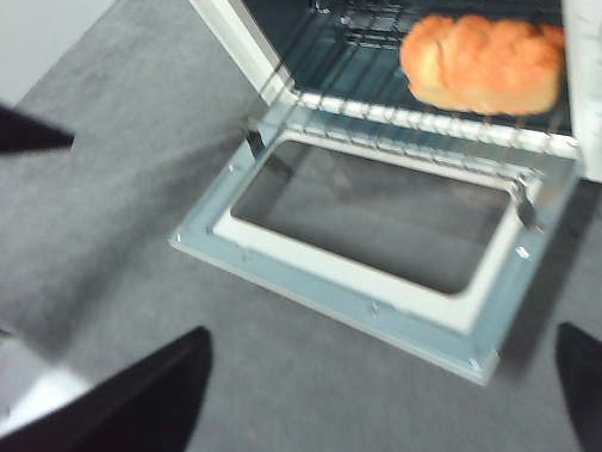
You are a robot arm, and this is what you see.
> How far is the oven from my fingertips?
~31.8 centimeters
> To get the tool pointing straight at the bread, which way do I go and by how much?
right 6.0 centimeters / up 3.7 centimeters
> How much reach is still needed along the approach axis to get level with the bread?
~23.8 centimeters
